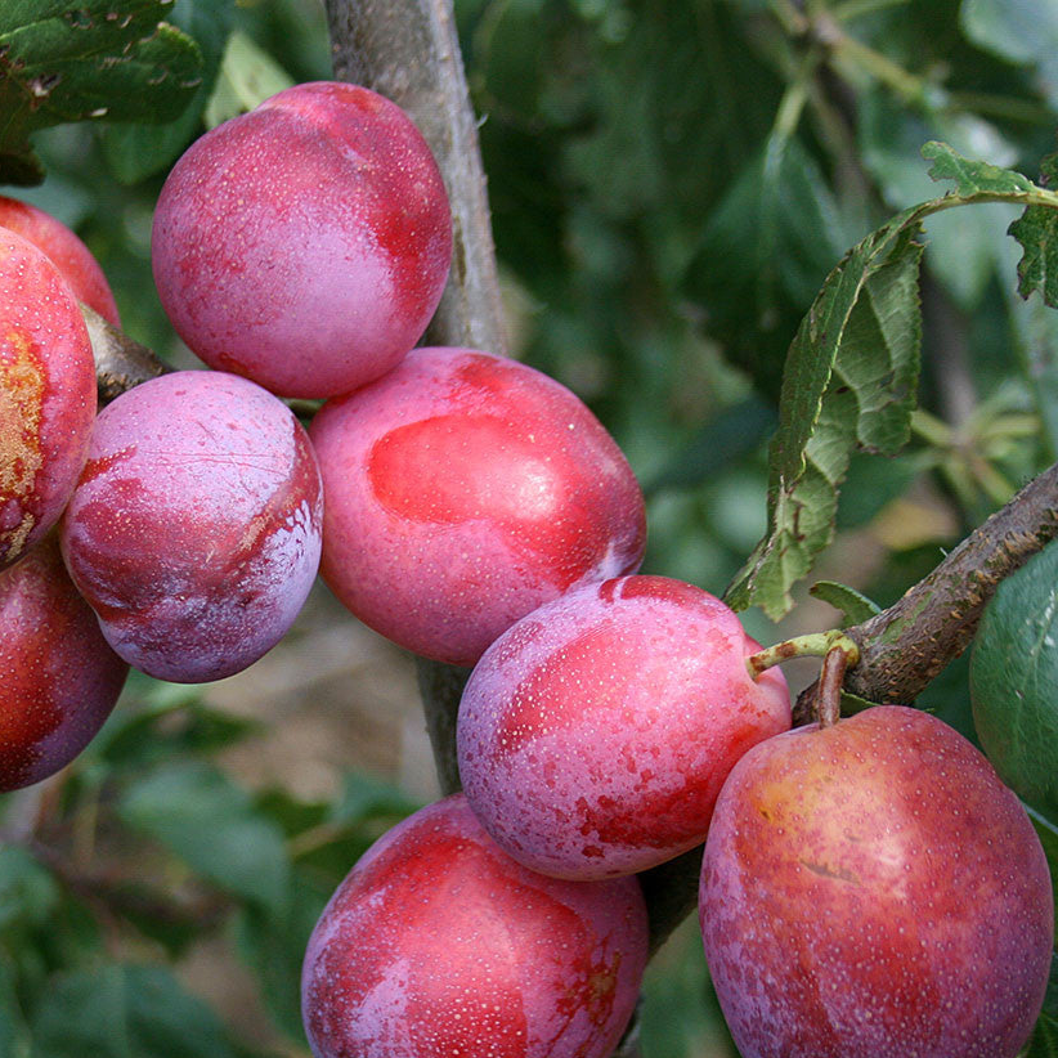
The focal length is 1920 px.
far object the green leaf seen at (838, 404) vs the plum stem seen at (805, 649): The green leaf.
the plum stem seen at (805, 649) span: 1.3 centimetres.
